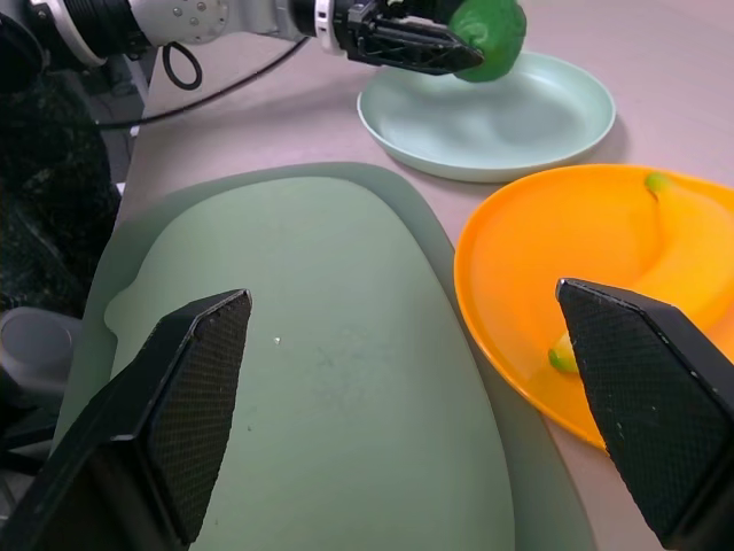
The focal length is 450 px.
So how far away from us is the surface at column 106, row 303 in this picture? Measure in cm. Roughly is fine. Write numbers in words.
twenty-six centimetres
Find the distance between the surface at column 106, row 303 and the surface at column 72, row 184. Measure in cm. Roughly is fine. Write numbers in words.
forty-eight centimetres
Where along the depth axis is the surface at column 563, row 300, counting from the camera? Measure in cm. Roughly is fine. Write numbers in words.
ten centimetres
From this vantage point, how far off is the surface at column 335, row 465? Measure in cm. Roughly is fine. Write numbers in words.
nineteen centimetres
Please determine how far apart the surface at column 335, row 465 and the surface at column 563, row 300 are. Measure in cm. Roughly is fine. Write numbers in words.
thirteen centimetres
Quick one: depth of the surface at column 72, row 184? Measure in cm. Roughly is fine. Write numbers in words.
sixty-four centimetres
